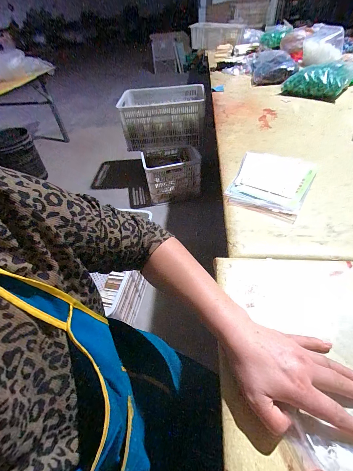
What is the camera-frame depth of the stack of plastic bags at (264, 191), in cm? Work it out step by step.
Opposite edges: (237, 172), (306, 195)
True span parallel to the image plane ~ 19.4 cm
Apparent span = sqrt((306 - 237)**2 + (195 - 172)**2) = 73 px
Focal length ~ 220 px
Distance from the camera = focal length * true span / apparent span = 220 * 19.4 / 73 = 58.5 cm
